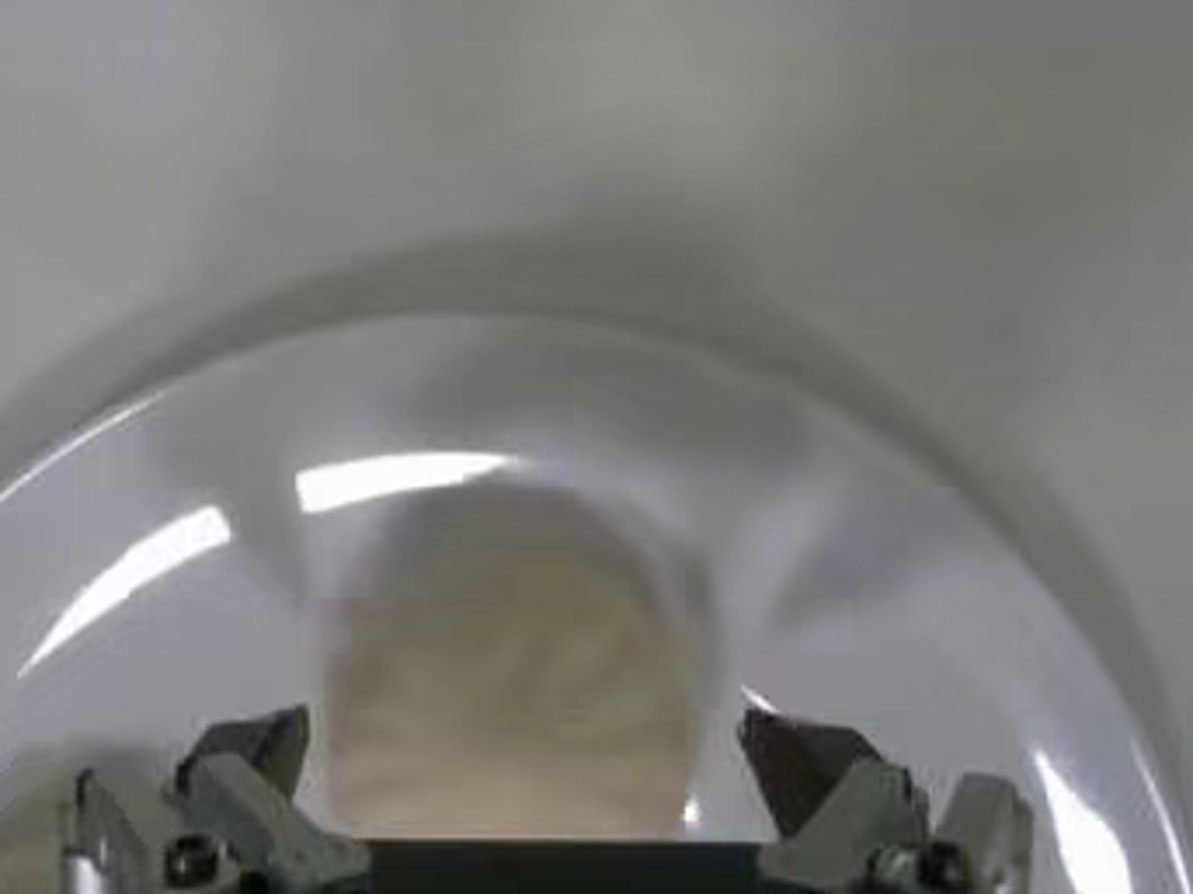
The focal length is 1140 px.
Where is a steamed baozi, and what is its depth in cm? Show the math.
Position in the image: (502, 666)
Endpoints: (342, 662), (697, 662)
Apparent size = 697 - 342 = 355 px
Physical size: about 8.0 cm
Distance = focal length * physical size / apparent size = 1140 * 8.0 / 355 = 25.7 cm
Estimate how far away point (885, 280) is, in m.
0.267
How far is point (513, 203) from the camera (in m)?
0.267
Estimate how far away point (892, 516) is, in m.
0.244
